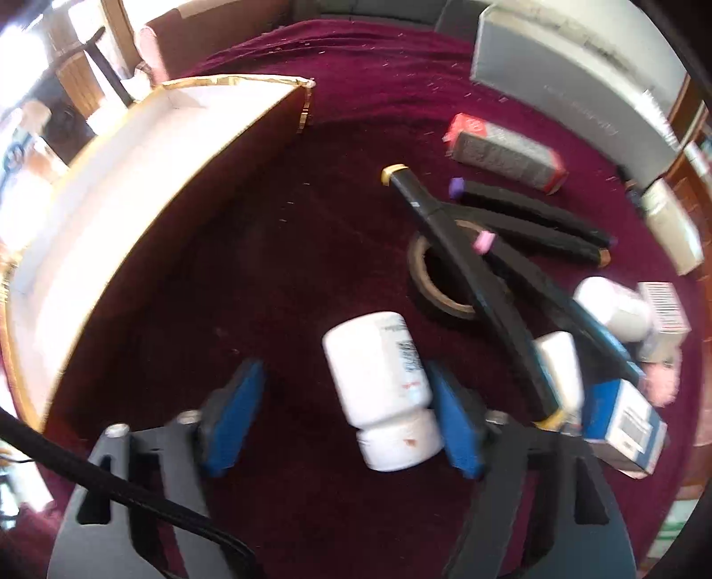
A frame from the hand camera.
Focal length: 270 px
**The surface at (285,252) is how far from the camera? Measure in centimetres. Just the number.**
13.9

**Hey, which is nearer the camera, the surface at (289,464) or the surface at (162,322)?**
surface at (289,464)

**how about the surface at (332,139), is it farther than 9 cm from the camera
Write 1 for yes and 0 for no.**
1

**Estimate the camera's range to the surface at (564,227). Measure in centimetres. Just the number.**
13.5

